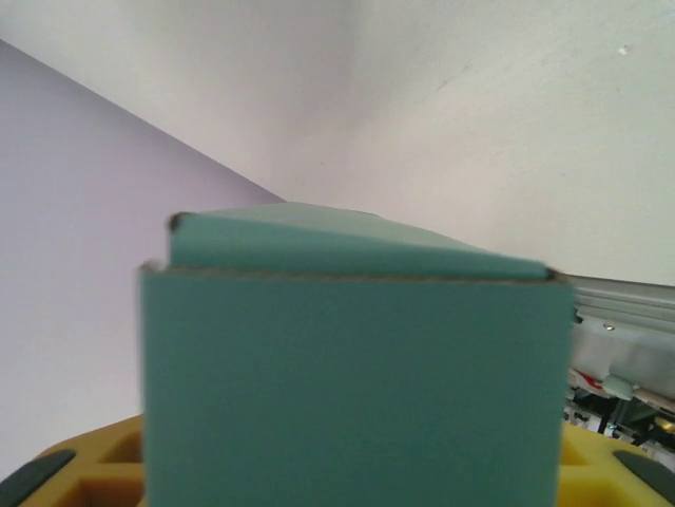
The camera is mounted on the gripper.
planar end effector move to the paper box at pixel (348, 381) (cm; positive means right and up) = 0, 4
depth reading for the paper box at pixel (348, 381) (cm) = 5
